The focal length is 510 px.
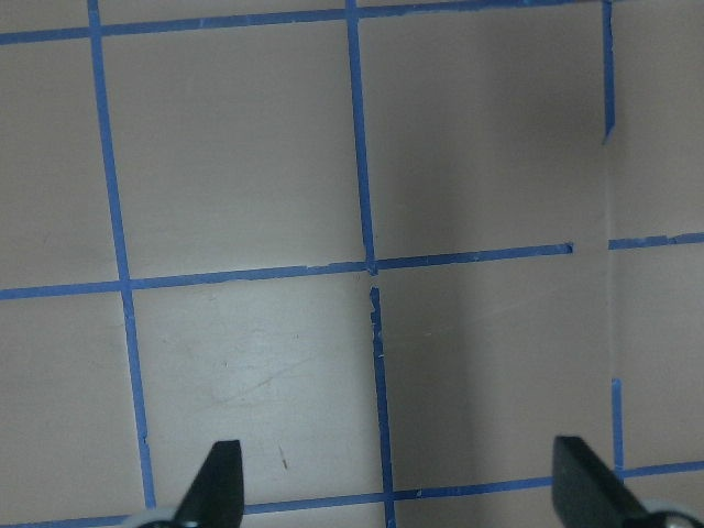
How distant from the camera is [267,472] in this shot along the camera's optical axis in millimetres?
513

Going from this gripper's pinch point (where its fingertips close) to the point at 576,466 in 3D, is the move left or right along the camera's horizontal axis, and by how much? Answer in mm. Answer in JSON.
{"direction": "right", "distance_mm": 44}

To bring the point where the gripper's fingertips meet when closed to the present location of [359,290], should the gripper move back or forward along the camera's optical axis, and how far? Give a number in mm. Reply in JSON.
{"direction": "forward", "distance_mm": 339}

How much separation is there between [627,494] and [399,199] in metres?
0.40

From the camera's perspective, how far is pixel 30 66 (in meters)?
0.47

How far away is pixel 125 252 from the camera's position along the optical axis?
1.604ft

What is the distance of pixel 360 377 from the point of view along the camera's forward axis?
0.51 meters

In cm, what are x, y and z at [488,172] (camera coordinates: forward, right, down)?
(49.2, 12.9, -9.1)

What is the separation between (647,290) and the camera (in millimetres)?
508

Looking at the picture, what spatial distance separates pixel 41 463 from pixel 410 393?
37.4 cm

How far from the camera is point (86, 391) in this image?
1.640 feet

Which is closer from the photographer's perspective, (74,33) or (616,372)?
(74,33)

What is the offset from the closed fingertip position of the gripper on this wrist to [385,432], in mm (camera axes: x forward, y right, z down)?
(353, 18, 110)

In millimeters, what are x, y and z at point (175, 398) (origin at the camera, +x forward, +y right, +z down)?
(504, -177, 131)

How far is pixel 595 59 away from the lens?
486mm

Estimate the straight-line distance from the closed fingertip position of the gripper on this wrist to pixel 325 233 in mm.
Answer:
347

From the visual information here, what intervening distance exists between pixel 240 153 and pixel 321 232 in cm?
10.7

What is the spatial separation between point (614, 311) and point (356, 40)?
1.198 feet

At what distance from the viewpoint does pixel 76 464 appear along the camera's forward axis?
50.6cm

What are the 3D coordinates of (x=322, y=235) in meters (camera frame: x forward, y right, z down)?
(0.494, -0.031, -0.029)

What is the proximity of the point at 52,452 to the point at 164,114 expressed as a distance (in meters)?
0.35

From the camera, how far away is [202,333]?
0.50 meters

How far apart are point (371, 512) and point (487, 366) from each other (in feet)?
0.62
